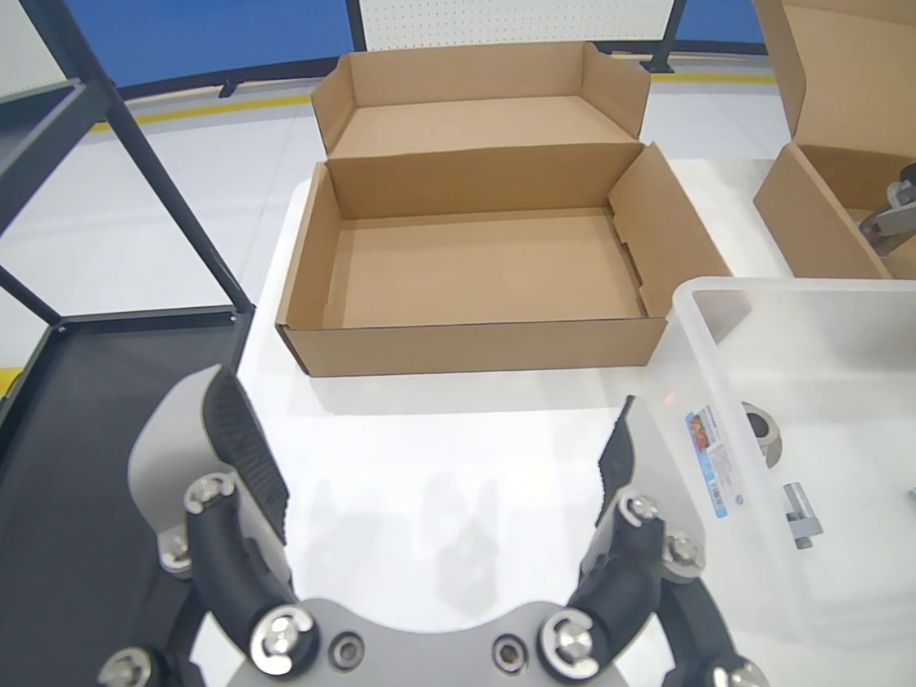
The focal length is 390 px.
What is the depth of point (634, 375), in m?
0.299
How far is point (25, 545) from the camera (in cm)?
46.2
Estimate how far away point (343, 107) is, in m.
0.465
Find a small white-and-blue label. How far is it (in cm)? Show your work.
Position in the image: (715, 458)
Edges: (696, 412), (729, 505)
Span in the image = sqrt((729 - 696)**2 + (505 - 412)**2) = 99 px
True span ~ 5.1 cm
Distance = focal length * true span / span in the image = 390 * 5.1 / 99 = 20.1 cm
